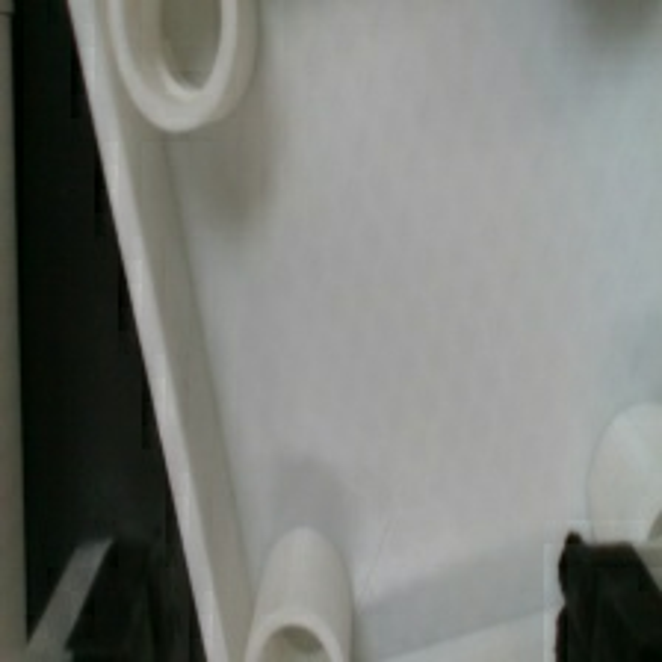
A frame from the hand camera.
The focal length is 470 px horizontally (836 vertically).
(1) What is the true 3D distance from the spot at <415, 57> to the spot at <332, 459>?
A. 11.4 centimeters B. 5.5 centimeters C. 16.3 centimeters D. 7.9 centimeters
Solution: D
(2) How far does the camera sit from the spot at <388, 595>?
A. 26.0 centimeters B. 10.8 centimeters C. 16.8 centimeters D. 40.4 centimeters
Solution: C
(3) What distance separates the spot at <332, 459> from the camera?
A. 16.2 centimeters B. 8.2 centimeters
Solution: A
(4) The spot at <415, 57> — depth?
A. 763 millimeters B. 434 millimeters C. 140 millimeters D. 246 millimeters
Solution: C
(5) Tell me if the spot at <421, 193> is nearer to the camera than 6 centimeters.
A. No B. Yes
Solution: A
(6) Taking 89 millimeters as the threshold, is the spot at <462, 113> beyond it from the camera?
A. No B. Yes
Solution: B
